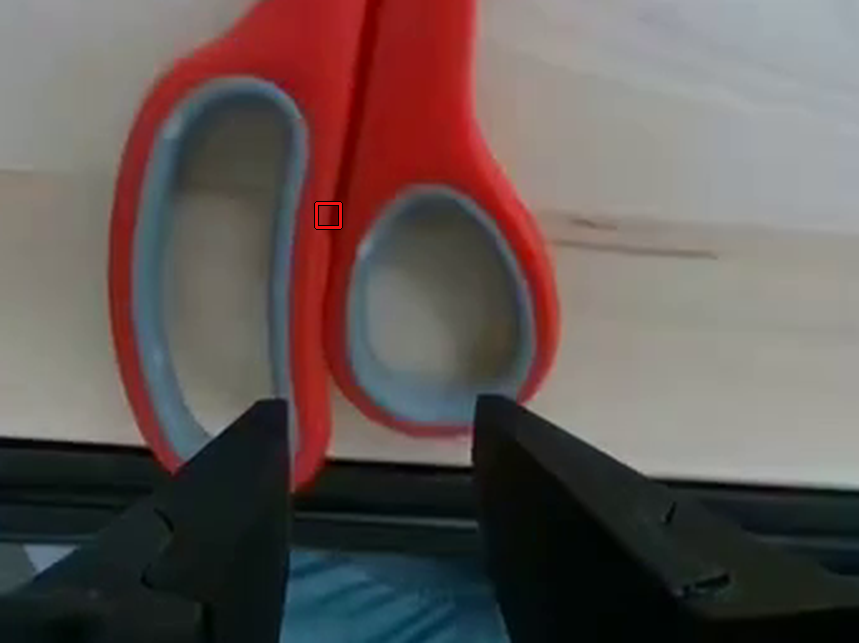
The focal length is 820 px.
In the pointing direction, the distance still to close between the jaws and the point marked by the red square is 3.2 centimeters.
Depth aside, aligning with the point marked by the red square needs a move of 0.9 centimeters to the left and 2.3 centimeters up.
